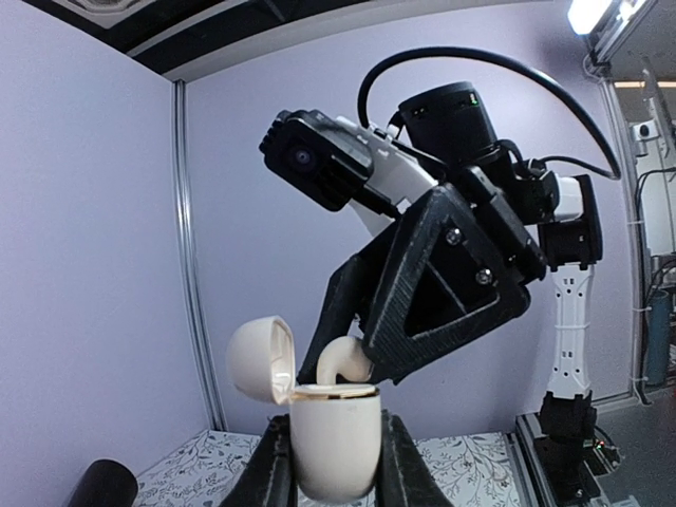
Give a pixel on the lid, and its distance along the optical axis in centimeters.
(259, 357), 7.7 cm
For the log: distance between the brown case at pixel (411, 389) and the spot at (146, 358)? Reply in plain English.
There isn't a brown case in this view.
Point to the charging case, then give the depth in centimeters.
(336, 438), 6.9 cm
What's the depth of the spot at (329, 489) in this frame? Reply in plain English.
That's 6.8 cm.
